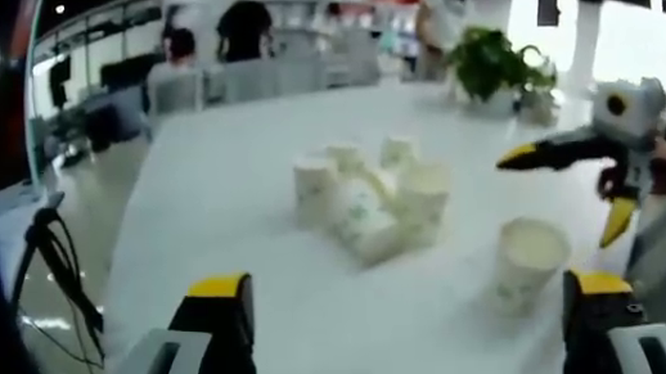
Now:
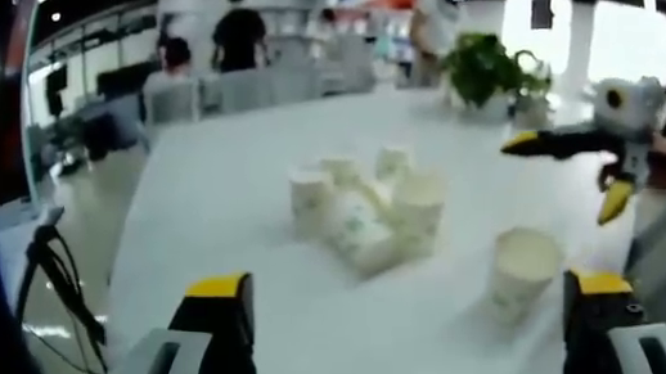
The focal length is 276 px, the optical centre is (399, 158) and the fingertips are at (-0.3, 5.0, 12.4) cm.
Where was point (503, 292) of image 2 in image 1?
[507, 282]
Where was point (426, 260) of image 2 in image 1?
[428, 249]
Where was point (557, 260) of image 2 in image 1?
[562, 250]
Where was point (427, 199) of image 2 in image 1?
[432, 187]
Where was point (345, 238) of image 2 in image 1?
[348, 226]
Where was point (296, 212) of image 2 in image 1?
[300, 199]
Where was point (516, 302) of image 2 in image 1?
[520, 293]
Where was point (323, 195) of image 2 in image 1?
[327, 183]
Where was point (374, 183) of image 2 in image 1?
[379, 171]
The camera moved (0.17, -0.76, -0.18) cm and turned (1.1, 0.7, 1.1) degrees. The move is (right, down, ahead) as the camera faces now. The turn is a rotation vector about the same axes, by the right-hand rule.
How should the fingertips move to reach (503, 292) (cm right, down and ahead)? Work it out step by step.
Same point in image 1: (507, 282)
Lens distortion: too large to triangulate
Depth ≈ 21.4 cm
Right of the camera ≈ 9.3 cm
Down from the camera ≈ 12.0 cm
Offset = (right, down, depth) − fingertips = (9.3, 12.0, 21.4) − (-0.3, 5.0, 12.4) = (9.6, 7.0, 9.0) cm
Would closing now pinch that exact spot? no
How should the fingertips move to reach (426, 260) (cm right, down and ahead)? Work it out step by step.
Same point in image 1: (428, 249)
Lens distortion: small
With the camera's turn undone = (428, 249) rotated by (-1.1, -0.7, -1.1) degrees = (427, 254)
Disparity in y = 254 − 260 = -6 px, too small to triangulate
Depth ≈ 31.4 cm
Right of the camera ≈ 3.2 cm
Down from the camera ≈ 12.2 cm
Offset = (right, down, depth) − fingertips = (3.2, 12.2, 31.4) − (-0.3, 5.0, 12.4) = (3.5, 7.2, 19.0) cm
Would closing now pinch that exact spot? no
